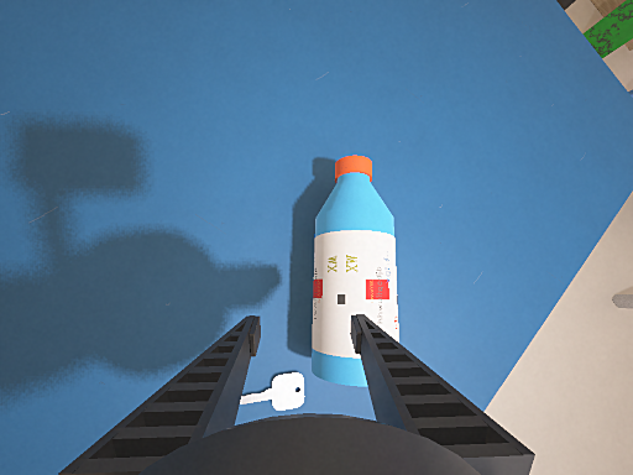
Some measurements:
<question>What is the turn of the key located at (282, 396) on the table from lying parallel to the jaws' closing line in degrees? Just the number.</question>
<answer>3</answer>
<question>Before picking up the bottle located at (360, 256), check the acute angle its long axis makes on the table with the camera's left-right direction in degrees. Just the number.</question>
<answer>89</answer>
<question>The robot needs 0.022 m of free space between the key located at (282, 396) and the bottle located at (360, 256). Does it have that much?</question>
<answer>no</answer>
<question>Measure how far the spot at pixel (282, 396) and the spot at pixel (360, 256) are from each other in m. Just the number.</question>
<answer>0.117</answer>
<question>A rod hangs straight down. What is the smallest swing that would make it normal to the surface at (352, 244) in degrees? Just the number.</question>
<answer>24</answer>
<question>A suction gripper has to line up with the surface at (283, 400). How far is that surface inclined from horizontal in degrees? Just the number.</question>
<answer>0</answer>
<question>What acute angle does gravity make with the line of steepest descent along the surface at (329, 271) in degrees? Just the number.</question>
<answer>34</answer>
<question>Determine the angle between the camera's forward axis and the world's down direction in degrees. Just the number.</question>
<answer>19</answer>
